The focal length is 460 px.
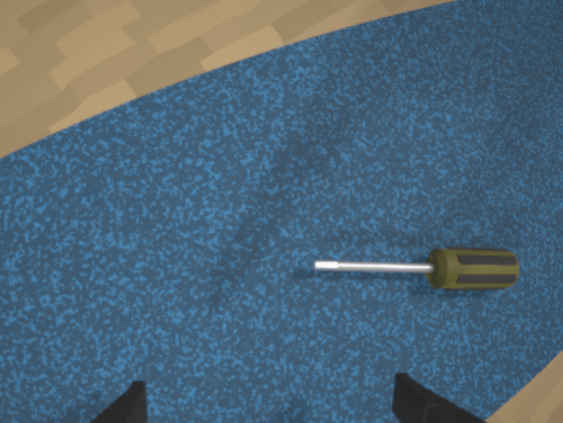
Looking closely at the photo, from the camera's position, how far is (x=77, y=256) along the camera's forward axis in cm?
18.1

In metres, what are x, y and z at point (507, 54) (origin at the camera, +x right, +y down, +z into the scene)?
(0.154, -0.105, 0.274)

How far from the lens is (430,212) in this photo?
0.752ft

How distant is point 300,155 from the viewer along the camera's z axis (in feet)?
0.711

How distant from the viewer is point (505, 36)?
0.911ft

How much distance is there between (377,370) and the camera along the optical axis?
204 millimetres

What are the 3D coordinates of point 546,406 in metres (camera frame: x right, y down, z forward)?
(0.162, 0.112, 0.228)

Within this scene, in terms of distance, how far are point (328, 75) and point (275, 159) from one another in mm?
56

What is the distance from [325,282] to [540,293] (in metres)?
0.138

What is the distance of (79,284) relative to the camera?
0.585 ft

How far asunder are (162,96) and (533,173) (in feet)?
0.720

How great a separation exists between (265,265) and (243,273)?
1.0cm

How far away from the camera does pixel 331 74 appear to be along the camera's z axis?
0.231 metres

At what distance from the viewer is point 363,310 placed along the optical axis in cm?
20.8

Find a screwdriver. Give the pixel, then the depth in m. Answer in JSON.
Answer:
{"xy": [447, 268], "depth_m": 0.203}
